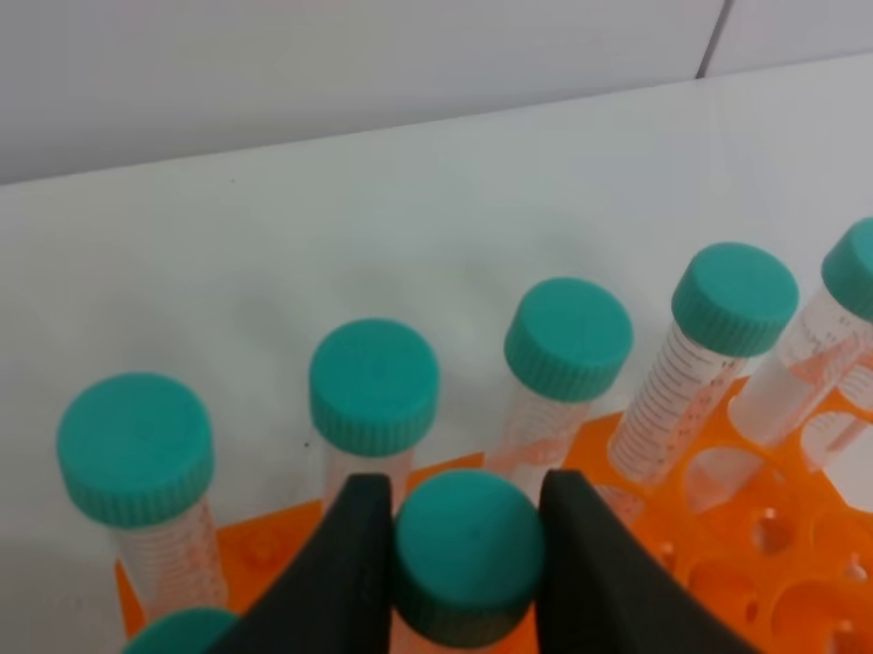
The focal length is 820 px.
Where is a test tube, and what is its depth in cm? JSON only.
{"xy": [467, 579], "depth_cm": 10.2}
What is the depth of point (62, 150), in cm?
31.7
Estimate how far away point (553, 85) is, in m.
0.389
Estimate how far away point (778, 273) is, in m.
0.143
